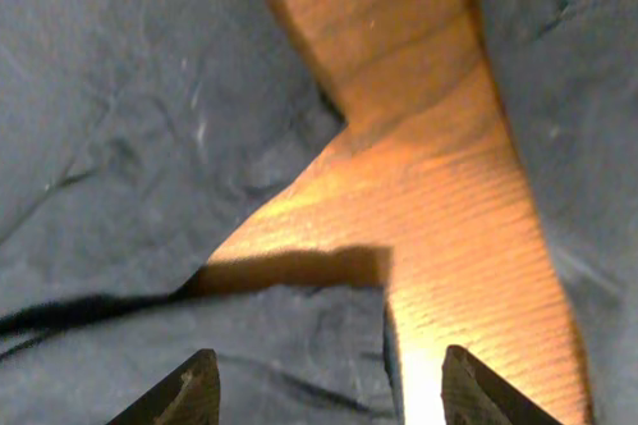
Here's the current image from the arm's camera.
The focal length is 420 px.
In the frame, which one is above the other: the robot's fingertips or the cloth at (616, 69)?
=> the cloth at (616, 69)
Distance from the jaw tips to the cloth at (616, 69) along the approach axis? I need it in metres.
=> 0.096 m
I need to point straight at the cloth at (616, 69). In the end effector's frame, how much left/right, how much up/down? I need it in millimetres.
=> right: 110 mm; up: 61 mm
